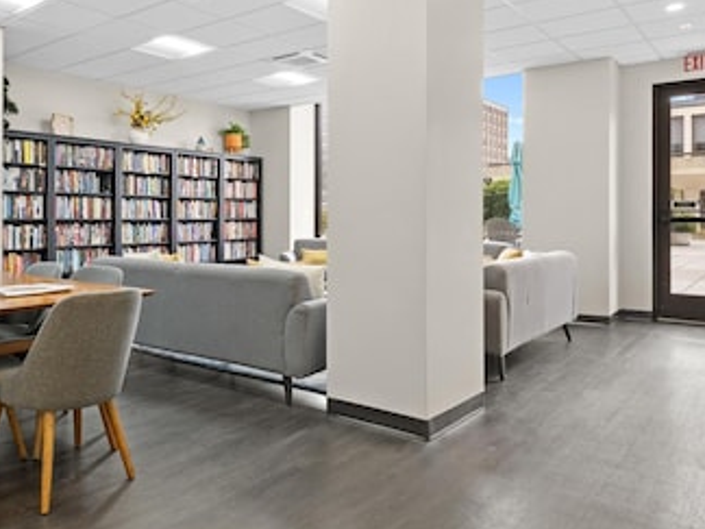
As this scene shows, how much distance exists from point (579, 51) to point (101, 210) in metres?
5.43

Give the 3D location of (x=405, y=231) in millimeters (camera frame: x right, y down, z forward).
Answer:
(262, -187, 3719)

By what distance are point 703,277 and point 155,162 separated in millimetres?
6277

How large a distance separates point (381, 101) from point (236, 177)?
600 cm

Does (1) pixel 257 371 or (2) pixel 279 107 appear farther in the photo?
(2) pixel 279 107

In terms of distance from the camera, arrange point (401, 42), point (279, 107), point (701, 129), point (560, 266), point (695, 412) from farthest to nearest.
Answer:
point (279, 107) > point (701, 129) > point (560, 266) > point (695, 412) > point (401, 42)

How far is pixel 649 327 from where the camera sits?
7604mm

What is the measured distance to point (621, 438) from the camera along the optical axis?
3947mm

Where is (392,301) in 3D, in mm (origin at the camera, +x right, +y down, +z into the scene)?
(192, 193, 3785)

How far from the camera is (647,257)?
8.00 meters

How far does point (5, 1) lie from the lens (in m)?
4.62

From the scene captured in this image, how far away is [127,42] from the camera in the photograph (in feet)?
19.4

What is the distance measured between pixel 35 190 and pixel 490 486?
219 inches

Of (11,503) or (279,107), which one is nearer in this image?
(11,503)

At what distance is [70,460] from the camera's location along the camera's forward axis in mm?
3049

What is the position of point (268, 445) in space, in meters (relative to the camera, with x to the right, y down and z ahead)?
(-0.45, 0.92, 3.46)

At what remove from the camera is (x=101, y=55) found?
6.30 meters

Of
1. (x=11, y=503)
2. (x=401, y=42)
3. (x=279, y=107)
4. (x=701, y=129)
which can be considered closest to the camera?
(x=11, y=503)

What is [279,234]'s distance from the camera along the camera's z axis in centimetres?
978

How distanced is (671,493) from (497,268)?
6.88 ft

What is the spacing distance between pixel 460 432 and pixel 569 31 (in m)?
4.16

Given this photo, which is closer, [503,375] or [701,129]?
[503,375]

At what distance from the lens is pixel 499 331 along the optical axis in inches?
196
